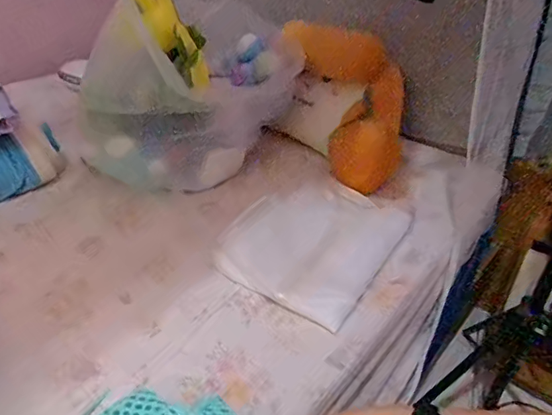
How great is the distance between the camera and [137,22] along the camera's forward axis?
2.481 feet

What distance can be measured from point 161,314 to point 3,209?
1.487 ft

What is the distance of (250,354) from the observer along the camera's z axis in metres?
0.606

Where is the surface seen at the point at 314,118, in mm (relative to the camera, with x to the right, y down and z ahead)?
(97, -221, 1115)

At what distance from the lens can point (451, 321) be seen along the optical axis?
1.091 m

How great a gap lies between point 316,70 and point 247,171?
28.3cm

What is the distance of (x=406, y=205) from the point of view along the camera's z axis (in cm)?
86.0

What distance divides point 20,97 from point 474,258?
4.698 feet

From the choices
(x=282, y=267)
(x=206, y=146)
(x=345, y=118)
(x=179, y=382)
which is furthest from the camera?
(x=345, y=118)

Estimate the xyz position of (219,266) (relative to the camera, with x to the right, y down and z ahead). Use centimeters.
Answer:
(-9.5, 9.9, 74.6)

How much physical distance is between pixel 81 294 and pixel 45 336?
9.2 centimetres

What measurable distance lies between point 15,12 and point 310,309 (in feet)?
4.673

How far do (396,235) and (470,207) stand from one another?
367 millimetres

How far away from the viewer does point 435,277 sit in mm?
811

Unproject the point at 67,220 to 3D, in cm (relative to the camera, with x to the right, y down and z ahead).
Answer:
(-40.4, 2.5, 86.6)

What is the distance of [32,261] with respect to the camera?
773mm

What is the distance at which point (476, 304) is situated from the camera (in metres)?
1.033

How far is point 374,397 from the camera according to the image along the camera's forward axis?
2.322 ft

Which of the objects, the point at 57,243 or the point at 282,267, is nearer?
the point at 282,267

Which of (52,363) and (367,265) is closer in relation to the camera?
(52,363)

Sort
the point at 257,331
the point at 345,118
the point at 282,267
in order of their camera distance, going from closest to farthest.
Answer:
the point at 257,331 < the point at 282,267 < the point at 345,118

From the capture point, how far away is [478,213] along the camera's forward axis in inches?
42.66
